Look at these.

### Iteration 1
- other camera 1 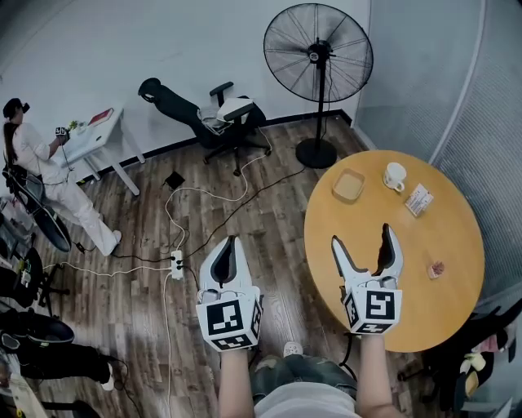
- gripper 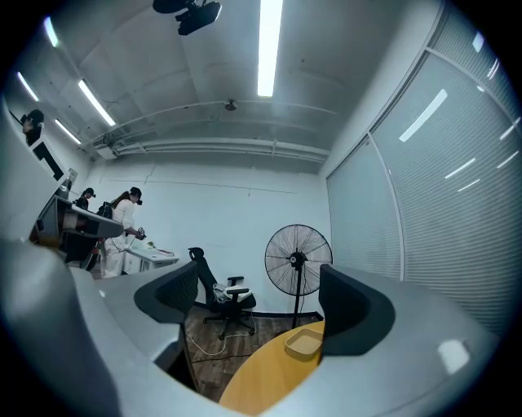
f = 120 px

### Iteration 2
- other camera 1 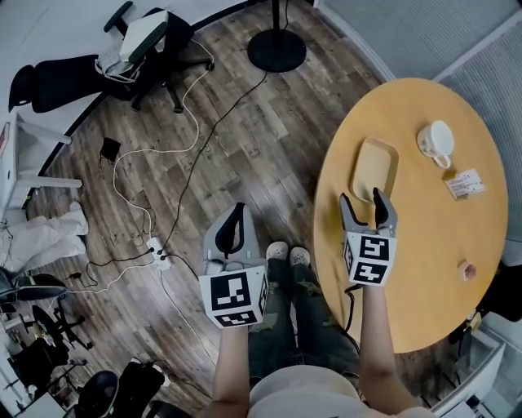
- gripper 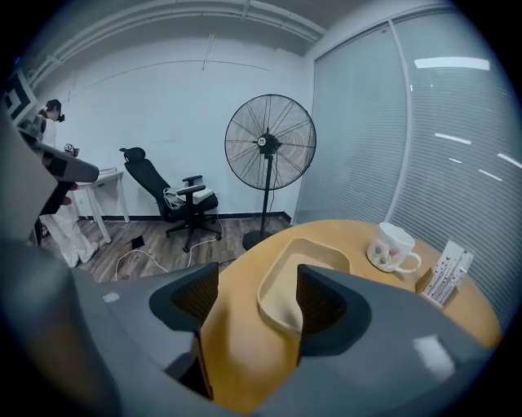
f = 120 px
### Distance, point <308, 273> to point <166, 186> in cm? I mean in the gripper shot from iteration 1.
273 centimetres.

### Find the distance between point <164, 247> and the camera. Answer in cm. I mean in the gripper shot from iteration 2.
104 centimetres.

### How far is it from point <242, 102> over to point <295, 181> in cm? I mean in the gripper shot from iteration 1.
172 centimetres.

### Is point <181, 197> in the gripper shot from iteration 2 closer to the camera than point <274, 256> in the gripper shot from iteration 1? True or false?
True.

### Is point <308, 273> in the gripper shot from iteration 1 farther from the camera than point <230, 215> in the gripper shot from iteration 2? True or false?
False.

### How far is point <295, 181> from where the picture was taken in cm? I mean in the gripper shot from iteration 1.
219 centimetres.

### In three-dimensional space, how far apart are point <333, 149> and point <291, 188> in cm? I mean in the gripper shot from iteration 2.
80 centimetres.

